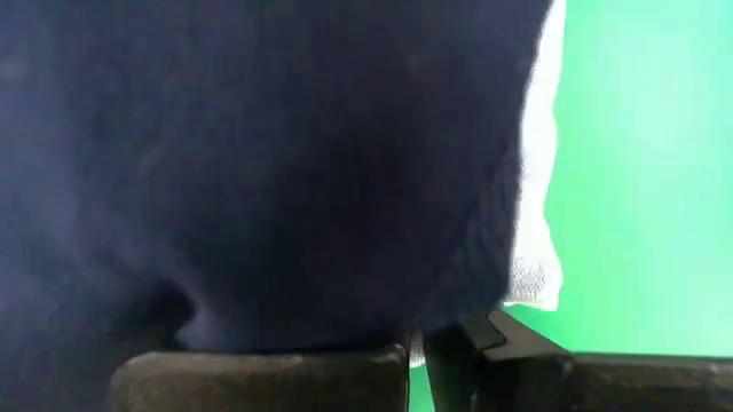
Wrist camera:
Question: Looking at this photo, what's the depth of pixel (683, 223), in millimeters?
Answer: 125mm

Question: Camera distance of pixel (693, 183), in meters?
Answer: 0.13m

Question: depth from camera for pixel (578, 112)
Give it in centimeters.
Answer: 13cm

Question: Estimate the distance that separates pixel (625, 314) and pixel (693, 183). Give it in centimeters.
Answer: 5cm

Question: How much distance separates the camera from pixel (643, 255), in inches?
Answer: 5in

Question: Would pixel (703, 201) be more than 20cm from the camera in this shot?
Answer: nope

